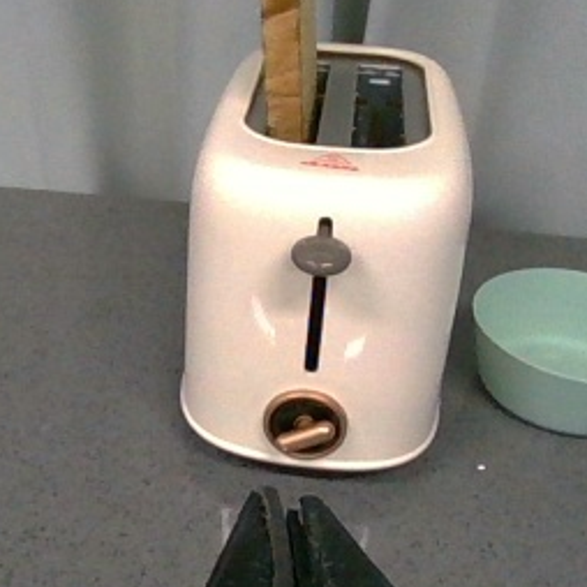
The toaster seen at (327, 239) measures 12 cm across.
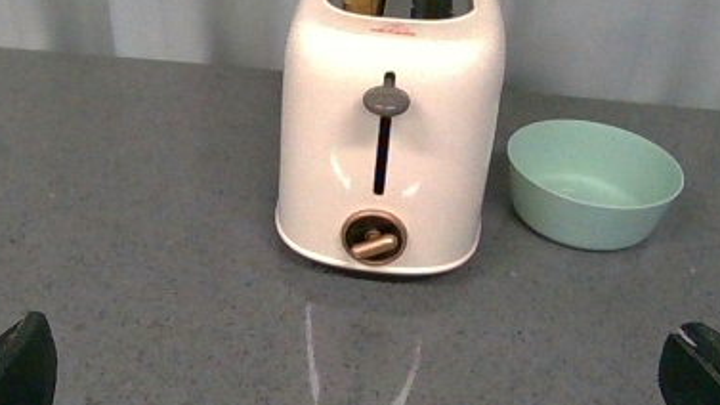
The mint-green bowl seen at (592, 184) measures 12 cm across.
